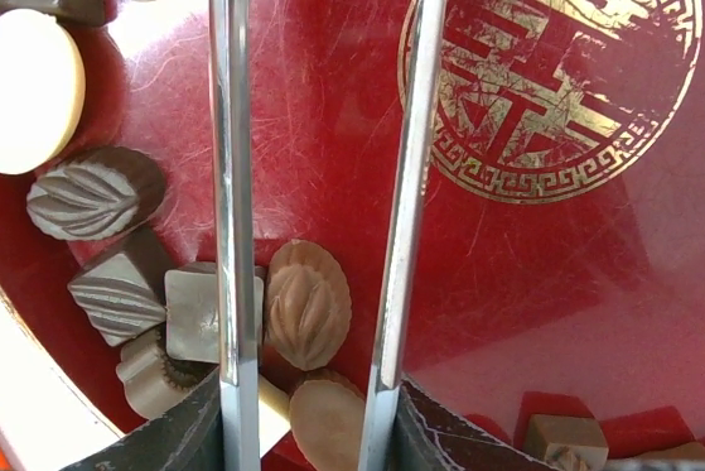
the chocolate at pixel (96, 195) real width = 22 mm.
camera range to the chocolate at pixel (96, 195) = 142 mm.
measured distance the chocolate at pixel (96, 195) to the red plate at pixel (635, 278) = 147 mm.
